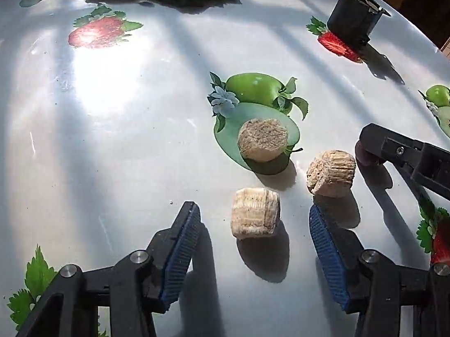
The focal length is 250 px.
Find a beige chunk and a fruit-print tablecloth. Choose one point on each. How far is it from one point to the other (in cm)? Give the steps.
Beige chunk: at (255, 212), depth ≈ 11.0 cm
Fruit-print tablecloth: at (50, 118), depth ≈ 12.6 cm
Difference across the image ≈ 14.3 cm
Depth difference = 12.6 − 11.0 = 1.6 cm
Total distance = √(difference across the image² + depth difference²) = √(14.3² + 1.6²) = 14.4 cm
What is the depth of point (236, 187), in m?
0.139
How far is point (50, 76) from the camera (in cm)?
14.4
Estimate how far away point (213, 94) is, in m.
0.174
